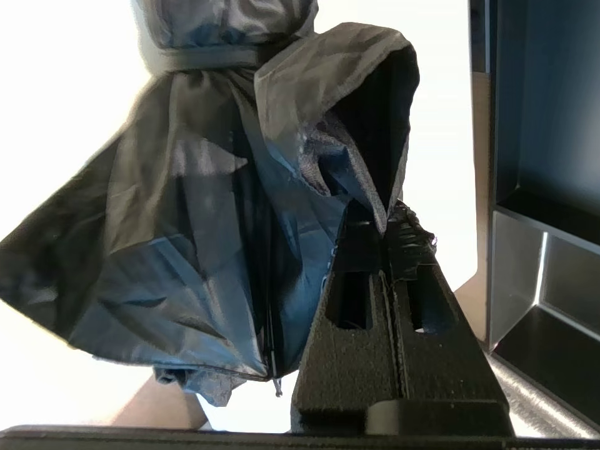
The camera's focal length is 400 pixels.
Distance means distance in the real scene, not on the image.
The distance from the spot at pixel (90, 92) to the spot at pixel (587, 180) is 431 millimeters.
The camera sees the spot at pixel (260, 319) at a depth of 154 millimeters.
Relative to the camera, the spot at pixel (587, 180) sits at a depth of 382 millimeters.
